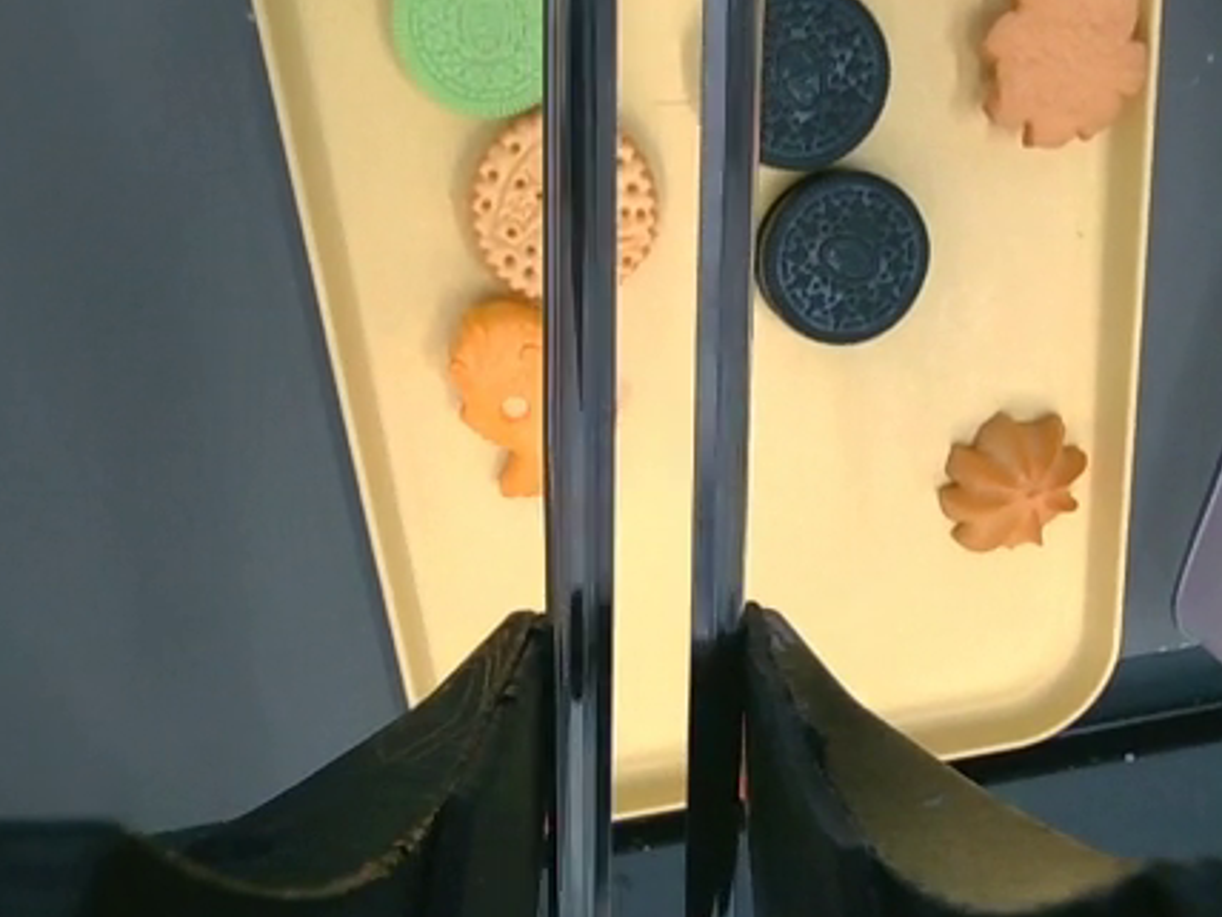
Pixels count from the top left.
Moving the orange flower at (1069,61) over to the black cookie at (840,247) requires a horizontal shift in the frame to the left.
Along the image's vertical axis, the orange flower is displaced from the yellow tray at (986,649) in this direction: up.
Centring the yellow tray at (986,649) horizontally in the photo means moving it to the left.
